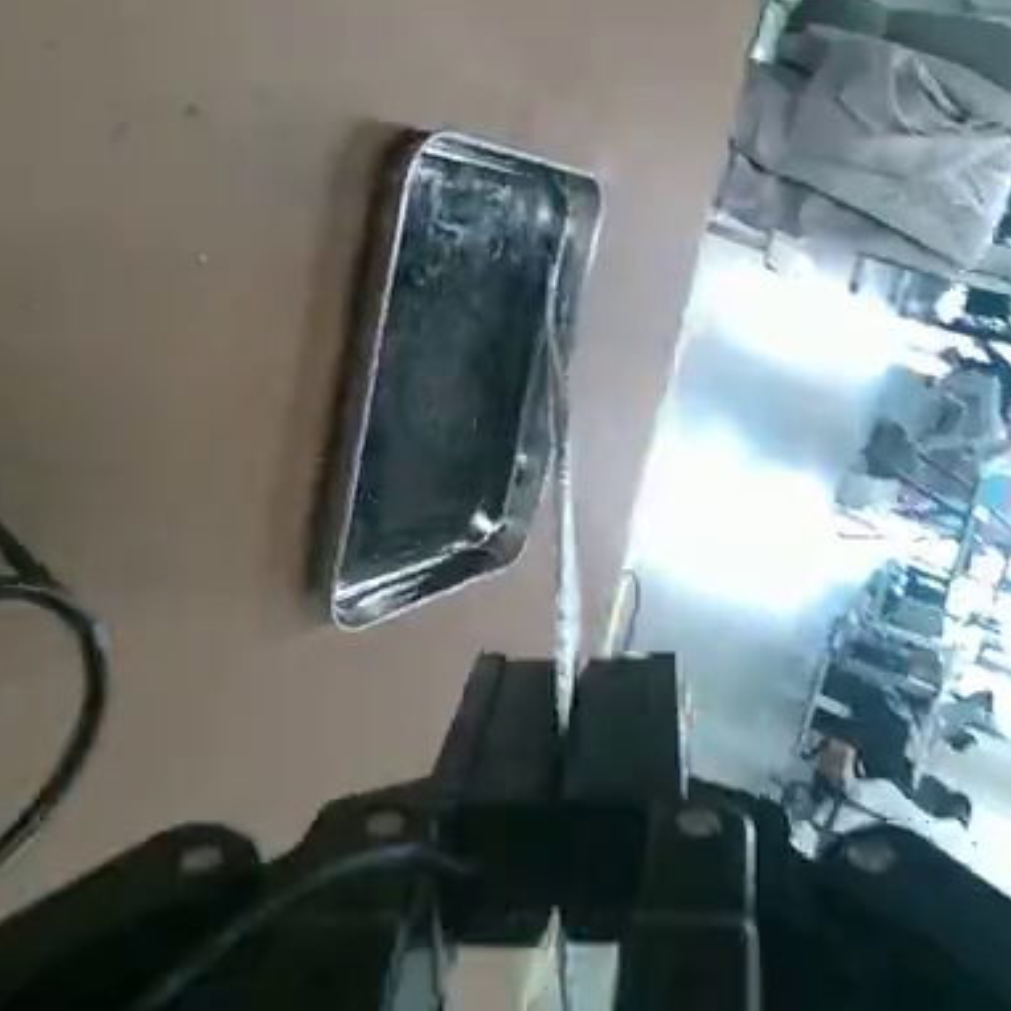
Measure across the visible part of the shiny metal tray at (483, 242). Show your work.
Actual span: about 26.9 cm
Edges: (404, 610), (500, 149)
Apparent span = sqrt((500 - 404)^2 + (610 - 149)^2) = 471 px
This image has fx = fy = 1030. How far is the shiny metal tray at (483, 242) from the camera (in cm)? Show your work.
Depth = focal length * actual span / apparent span = 1030 * 26.9 / 471 = 58.8 cm
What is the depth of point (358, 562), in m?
0.560
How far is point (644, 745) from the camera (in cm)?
11.9
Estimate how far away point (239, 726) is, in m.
0.509
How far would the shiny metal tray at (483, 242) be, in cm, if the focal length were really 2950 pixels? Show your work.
Depth = focal length * actual span / apparent span = 2950 * 26.9 / 471 = 168.5 cm
